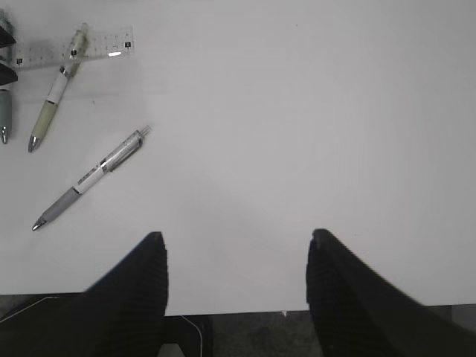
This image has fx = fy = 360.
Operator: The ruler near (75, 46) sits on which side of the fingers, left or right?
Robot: Left.
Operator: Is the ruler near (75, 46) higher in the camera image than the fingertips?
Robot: Yep.
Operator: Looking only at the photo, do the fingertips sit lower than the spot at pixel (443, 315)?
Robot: Nope.
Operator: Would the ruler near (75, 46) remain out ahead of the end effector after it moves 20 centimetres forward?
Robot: Yep.
